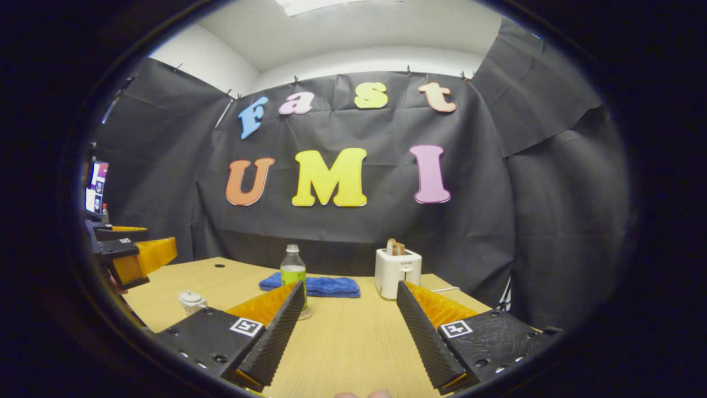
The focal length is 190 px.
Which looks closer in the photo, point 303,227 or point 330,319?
point 330,319

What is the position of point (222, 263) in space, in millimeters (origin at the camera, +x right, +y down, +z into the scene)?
(-684, 373, 729)

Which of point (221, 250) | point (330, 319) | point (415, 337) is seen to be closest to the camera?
point (415, 337)

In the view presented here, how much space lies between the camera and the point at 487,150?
28.32 inches

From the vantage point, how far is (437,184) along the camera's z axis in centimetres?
74.2

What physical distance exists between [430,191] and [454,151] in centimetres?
26.9

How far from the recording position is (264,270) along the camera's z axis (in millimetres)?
744

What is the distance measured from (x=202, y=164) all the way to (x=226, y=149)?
0.810 ft

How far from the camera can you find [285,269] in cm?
37.3

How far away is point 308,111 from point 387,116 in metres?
0.50

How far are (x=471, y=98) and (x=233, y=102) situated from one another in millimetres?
1959

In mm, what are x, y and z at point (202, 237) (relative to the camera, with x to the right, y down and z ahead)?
(-983, 274, 877)

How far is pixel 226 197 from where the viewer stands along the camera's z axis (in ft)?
3.02

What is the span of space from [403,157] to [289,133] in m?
0.68

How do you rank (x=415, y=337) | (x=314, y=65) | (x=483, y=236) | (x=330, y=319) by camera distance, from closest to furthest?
(x=415, y=337) → (x=330, y=319) → (x=483, y=236) → (x=314, y=65)

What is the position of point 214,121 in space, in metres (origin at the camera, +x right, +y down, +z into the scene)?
(-1.198, -0.770, 1.109)

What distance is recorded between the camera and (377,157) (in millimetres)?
847

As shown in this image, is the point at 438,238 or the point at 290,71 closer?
the point at 438,238

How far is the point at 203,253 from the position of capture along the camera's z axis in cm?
84.5

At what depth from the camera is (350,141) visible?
906 millimetres

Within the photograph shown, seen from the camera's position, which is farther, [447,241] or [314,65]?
[314,65]

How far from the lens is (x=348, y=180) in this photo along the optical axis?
83.7 cm

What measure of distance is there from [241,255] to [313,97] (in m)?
1.21
